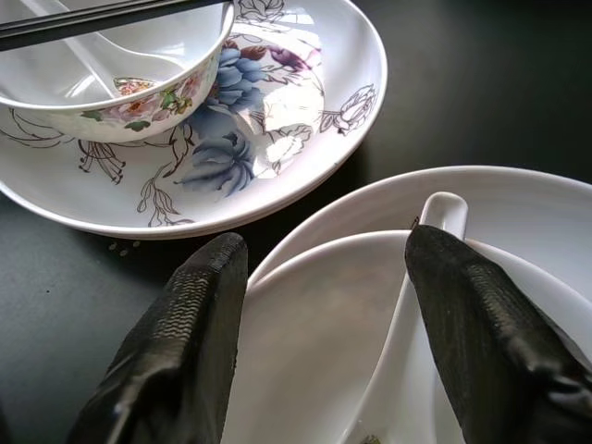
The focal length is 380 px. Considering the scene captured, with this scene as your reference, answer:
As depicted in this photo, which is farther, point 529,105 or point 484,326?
point 529,105

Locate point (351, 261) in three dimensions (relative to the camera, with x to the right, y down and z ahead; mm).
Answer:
(20, 15, 132)

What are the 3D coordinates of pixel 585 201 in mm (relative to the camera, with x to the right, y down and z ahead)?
(118, -7, 151)

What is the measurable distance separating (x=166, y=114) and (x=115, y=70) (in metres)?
0.066

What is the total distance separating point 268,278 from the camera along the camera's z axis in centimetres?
12.3

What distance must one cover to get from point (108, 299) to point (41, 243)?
51 mm

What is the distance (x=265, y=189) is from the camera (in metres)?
0.193

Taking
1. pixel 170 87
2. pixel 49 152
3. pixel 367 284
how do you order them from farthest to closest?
1. pixel 49 152
2. pixel 170 87
3. pixel 367 284

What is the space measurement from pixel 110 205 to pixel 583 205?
0.210 meters

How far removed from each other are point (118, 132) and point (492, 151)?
199 millimetres

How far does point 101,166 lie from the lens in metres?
0.201

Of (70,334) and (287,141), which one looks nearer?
(70,334)

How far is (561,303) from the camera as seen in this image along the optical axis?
0.419ft

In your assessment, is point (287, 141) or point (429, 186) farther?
point (287, 141)

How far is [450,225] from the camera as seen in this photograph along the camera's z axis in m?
0.125

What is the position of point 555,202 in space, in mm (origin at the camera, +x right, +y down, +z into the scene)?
(108, -7, 154)

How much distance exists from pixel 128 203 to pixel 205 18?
11.1 cm

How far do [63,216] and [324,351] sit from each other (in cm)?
12.1

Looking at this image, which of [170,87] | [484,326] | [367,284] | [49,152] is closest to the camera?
[484,326]

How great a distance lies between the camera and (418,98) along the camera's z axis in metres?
0.234

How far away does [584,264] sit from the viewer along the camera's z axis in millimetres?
152

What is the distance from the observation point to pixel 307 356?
0.132 m

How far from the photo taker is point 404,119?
22.4 centimetres
